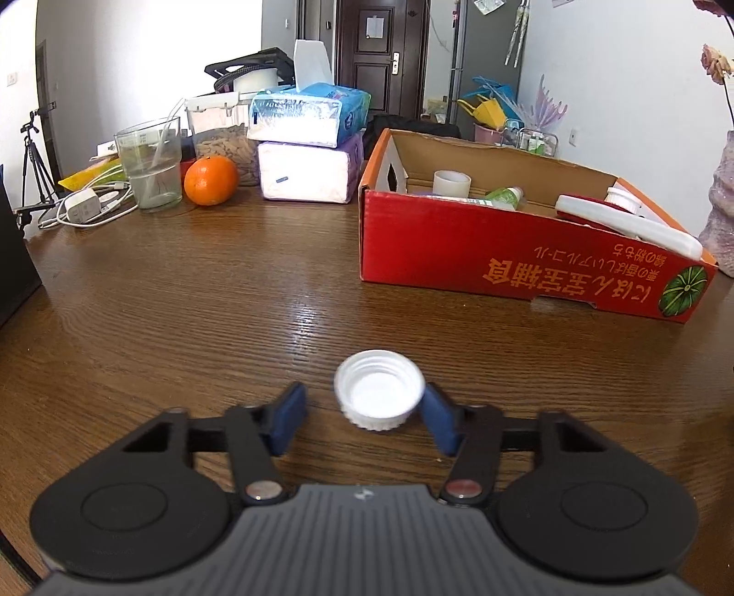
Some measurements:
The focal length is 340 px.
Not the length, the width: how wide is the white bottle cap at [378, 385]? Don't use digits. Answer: Four centimetres.
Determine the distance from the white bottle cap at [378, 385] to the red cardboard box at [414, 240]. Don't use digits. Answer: Ten centimetres.
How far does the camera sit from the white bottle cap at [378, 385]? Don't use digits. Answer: Fifteen centimetres.
